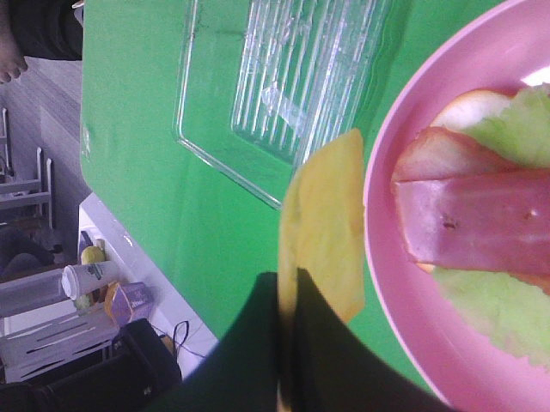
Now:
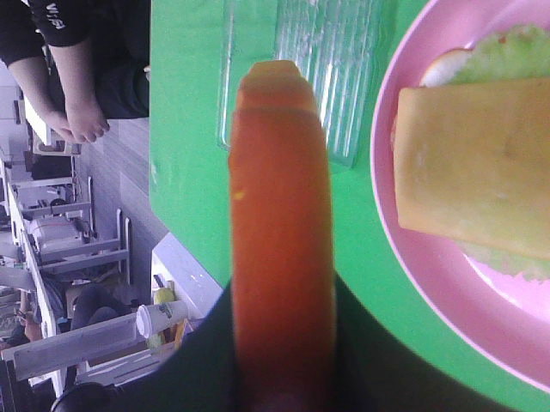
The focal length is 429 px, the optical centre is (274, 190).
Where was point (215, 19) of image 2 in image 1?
out of view
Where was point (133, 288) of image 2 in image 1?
[56, 232]
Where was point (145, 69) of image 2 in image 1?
[74, 6]
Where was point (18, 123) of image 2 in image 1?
out of view
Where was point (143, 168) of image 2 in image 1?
[69, 106]
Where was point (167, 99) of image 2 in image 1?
[105, 55]
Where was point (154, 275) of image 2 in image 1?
[81, 232]
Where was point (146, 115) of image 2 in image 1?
[76, 59]
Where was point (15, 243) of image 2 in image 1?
out of view
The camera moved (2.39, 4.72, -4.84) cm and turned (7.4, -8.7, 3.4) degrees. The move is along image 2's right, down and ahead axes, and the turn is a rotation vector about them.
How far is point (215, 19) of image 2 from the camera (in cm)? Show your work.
In image 1: out of view, so can't triangulate
Estimated depth ≈ 46.9 cm
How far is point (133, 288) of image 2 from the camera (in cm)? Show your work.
In image 1: (56, 232)
Lens distortion: small
Corrected for the turn = (56, 232) rotated by (-7.4, 8.7, -3.4) degrees = (133, 295)
Parallax in y = 295 − 288 = 7 px, too small to triangulate
Estimated depth ≈ 299.3 cm
